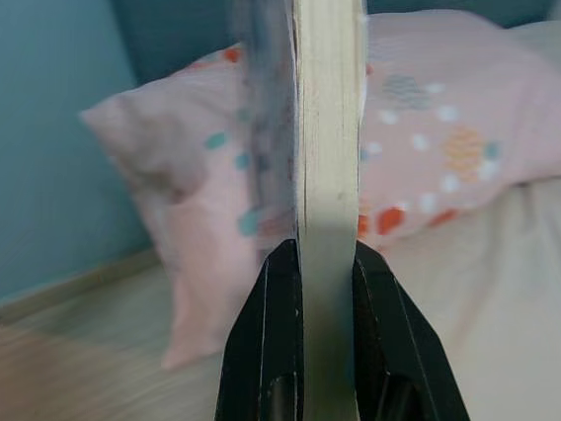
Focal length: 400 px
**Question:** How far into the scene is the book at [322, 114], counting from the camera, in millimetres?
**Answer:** About 81 mm.

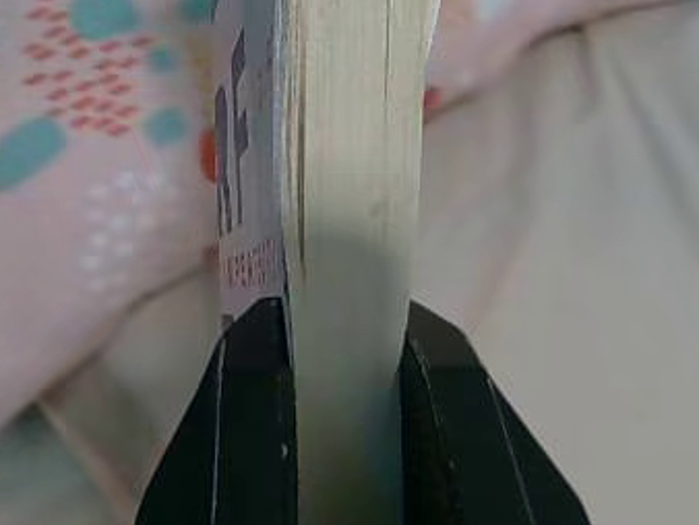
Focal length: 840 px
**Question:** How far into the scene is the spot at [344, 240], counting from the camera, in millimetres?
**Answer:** About 85 mm.

